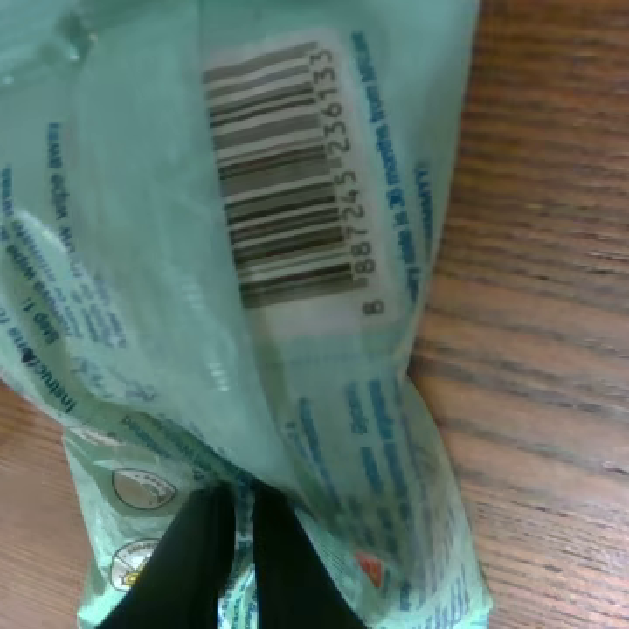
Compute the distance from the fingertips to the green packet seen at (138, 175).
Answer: About 5.8cm
